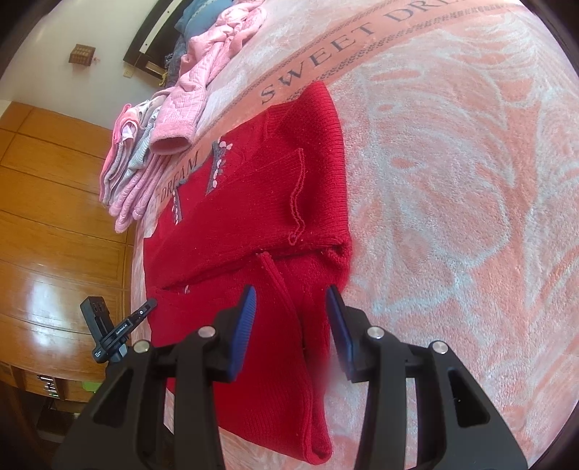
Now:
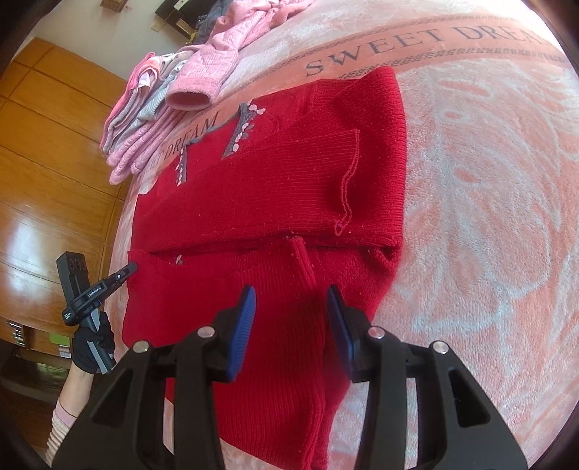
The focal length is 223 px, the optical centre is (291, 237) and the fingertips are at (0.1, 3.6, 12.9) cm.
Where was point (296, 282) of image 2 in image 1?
[270, 289]
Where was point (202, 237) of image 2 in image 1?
[198, 267]
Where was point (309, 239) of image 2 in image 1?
[275, 252]
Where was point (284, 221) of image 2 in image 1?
[255, 241]
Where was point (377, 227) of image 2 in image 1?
[322, 231]
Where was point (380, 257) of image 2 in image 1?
[332, 256]
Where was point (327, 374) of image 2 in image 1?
[310, 364]
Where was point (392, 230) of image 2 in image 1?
[335, 231]
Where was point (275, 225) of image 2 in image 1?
[249, 246]
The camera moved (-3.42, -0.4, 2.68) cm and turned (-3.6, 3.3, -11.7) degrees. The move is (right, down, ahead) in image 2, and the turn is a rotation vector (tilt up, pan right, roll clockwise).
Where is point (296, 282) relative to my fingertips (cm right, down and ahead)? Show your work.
Match in image 1: (270, 289)
Lens distortion: small
Corrected for the turn = (270, 289) rotated by (3.6, -3.3, 11.7) degrees = (249, 268)
Shift in x = 249 - 296 = -47 px
Pixels from centre = 249 - 291 = -42 px
Depth = (focal length × move right - pixels from centre × move ahead) / shift = (223 × (-3.42) - (-42) × 2.68) / (-47) = (-762.66 - (-112.56)) / (-47) = -650.1 / (-47) = 13.8 cm
Right of the camera = (x - centre x) × depth / focal length = (296 - 291) × 13.8 / 223 = 0.3 cm
Down from the camera = (y - centre y) × depth / focal length = (282 - 237) × 13.8 / 223 = 2.8 cm
Offset = (right, down, depth) - fingertips = (0.3, 2.8, 13.8) - (0.1, 3.6, 12.9) = (0.2, -0.8, 0.9) cm
Between the fingers? maybe
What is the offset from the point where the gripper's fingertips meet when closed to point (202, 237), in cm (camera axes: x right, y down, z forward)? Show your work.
Match in image 1: (198, 267)
Lens distortion: too large to triangulate
Estimated depth ≈ 20.6 cm
Right of the camera ≈ -8.7 cm
Down from the camera ≈ 0.0 cm
Offset = (right, down, depth) - fingertips = (-8.7, 0.0, 20.6) - (0.1, 3.6, 12.9) = (-8.8, -3.6, 7.7) cm
Between the fingers? no
